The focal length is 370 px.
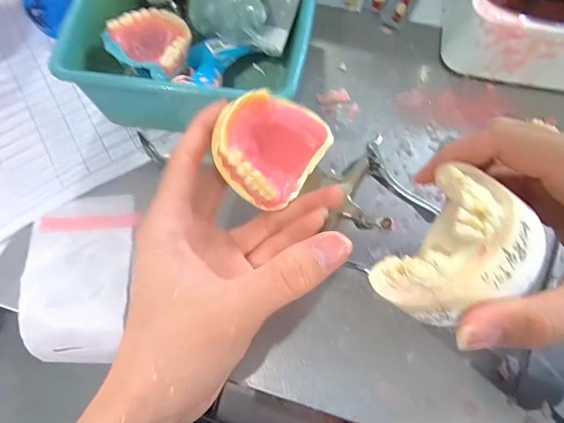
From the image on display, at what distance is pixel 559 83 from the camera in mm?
311

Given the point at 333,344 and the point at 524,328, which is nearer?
the point at 524,328

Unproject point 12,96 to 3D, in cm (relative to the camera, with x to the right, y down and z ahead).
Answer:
(-23.2, -9.8, 30.5)

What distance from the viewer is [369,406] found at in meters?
0.23

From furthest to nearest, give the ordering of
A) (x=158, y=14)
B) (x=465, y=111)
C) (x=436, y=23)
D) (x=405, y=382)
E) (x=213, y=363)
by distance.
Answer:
1. (x=436, y=23)
2. (x=465, y=111)
3. (x=158, y=14)
4. (x=405, y=382)
5. (x=213, y=363)

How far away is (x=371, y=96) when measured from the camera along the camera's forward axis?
1.019ft

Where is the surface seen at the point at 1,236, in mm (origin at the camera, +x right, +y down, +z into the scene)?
(-206, 18, 260)

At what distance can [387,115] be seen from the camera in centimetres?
30.4

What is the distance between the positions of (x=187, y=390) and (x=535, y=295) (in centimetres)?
14.2

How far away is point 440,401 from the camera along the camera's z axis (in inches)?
9.25

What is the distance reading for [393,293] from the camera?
18.8 cm

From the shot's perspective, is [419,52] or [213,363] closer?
[213,363]

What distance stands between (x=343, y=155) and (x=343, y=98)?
54 millimetres

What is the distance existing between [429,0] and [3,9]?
400 millimetres

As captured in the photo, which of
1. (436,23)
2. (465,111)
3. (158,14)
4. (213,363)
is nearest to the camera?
(213,363)

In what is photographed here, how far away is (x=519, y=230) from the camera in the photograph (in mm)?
152

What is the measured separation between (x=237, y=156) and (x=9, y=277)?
0.19 m

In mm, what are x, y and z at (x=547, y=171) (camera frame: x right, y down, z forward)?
(115, -18, 171)

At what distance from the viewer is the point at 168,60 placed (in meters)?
0.25

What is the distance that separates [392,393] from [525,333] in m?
0.11

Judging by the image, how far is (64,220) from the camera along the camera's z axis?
26.2cm

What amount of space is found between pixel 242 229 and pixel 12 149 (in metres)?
0.22

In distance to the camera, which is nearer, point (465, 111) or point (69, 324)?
point (69, 324)
